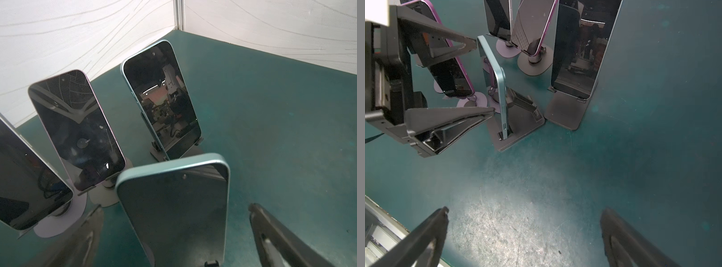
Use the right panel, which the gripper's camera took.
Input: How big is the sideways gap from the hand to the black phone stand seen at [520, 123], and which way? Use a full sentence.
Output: To line the gripper up with the black phone stand seen at [520, 123], it needs to move 0.5 cm to the left.
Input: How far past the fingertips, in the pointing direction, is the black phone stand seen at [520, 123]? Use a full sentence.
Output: The forward offset of the black phone stand seen at [520, 123] from the gripper's fingertips along the gripper's axis is 22.8 cm.
